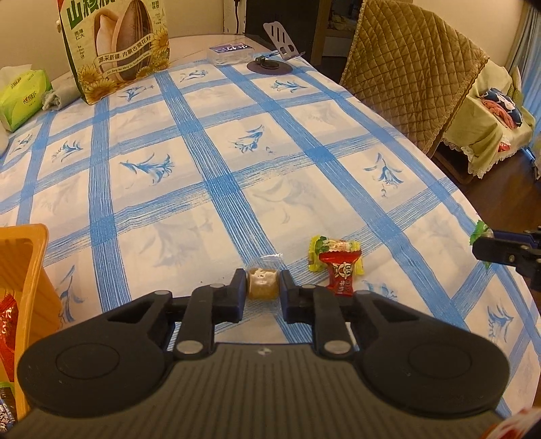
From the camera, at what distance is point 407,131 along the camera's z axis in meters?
0.658

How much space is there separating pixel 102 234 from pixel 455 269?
33.7 centimetres

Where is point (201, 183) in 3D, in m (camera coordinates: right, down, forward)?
(-0.060, -0.028, 0.235)

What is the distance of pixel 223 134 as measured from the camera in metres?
0.284

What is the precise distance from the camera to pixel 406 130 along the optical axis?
662 mm

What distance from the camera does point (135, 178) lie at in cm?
23.4

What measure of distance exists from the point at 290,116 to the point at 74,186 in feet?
0.926

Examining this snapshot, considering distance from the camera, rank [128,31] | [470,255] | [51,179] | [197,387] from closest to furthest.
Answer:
1. [197,387]
2. [470,255]
3. [51,179]
4. [128,31]

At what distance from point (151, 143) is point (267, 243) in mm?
186

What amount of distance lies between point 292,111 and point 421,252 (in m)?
0.240

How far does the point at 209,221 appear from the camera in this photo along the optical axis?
21.0 cm

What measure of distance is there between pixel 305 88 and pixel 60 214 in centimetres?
39.0

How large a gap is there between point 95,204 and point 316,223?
21.6 cm

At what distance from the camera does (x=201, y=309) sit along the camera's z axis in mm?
81

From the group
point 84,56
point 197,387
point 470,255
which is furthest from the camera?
point 84,56

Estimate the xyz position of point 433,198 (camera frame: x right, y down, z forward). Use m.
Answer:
(0.199, -0.018, 0.248)

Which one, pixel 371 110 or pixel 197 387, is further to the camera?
pixel 371 110

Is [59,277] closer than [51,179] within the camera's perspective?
Yes

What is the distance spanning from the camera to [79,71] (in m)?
0.276

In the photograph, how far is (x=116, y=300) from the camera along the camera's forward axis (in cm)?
16.0

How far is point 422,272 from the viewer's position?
191mm

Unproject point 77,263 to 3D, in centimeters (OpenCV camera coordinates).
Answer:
(-16.3, 4.4, 17.3)

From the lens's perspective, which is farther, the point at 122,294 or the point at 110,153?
the point at 110,153
